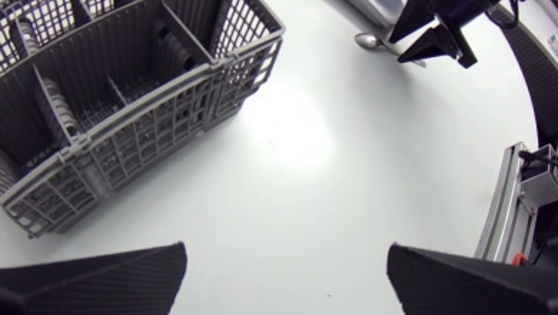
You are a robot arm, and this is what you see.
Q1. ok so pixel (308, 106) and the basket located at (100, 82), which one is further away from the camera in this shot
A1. Pixel (308, 106).

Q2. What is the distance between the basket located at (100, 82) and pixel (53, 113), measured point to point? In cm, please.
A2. 6.8 cm.

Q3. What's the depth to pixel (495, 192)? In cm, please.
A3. 40.9 cm.

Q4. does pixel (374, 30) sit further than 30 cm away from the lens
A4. Yes.

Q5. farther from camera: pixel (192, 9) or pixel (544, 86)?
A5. Pixel (544, 86).

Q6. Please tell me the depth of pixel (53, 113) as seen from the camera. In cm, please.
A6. 15.4 cm.

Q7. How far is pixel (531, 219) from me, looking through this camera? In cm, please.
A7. 37.0 cm.

